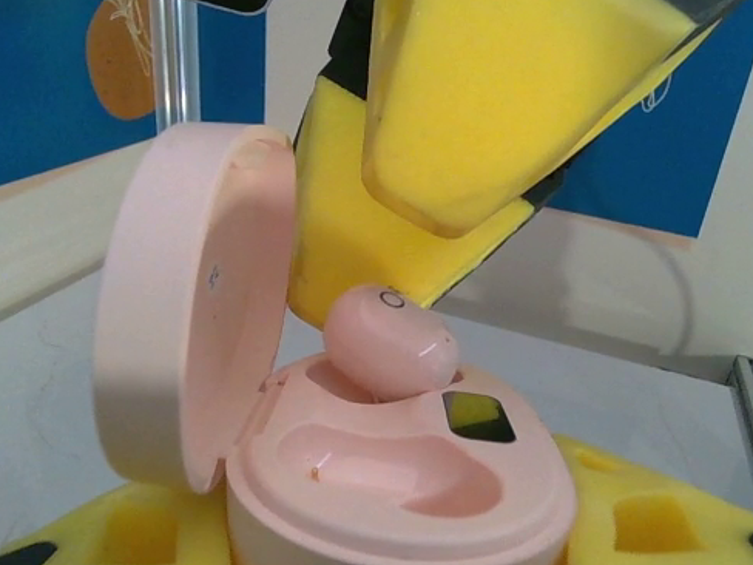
[request] Which side of the lid would you tap to send it away from the middle of the picture, left or right?
[reply] right
[request] Which way should I push the lid to get it farther from the tiny pale pink plastic earbud at (388, 345): left or right, from the camera's view?
[reply] left
[request] Starting at the camera, which would the arm touch after the longer straight move, the tiny pale pink plastic earbud at (388, 345) or the lid?
[reply] the tiny pale pink plastic earbud
[request] Suppose the lid were placed in the tiny pale pink plastic earbud at (388, 345)'s spot. Would it appear smaller in the camera image than it does now?
[reply] yes
